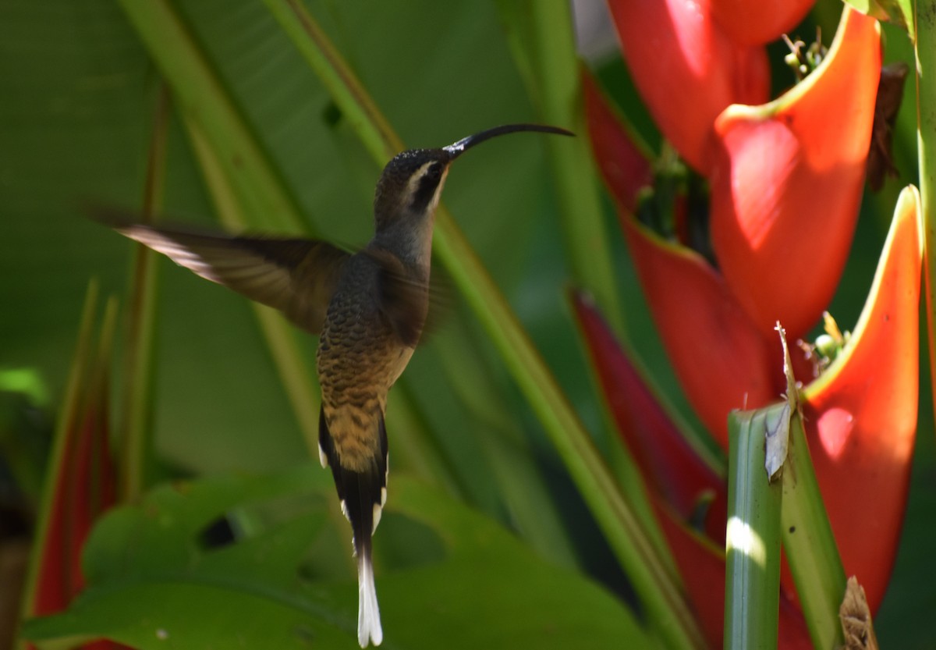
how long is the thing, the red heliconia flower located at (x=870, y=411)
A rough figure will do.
4 inches
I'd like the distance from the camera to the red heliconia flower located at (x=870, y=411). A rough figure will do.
16 inches
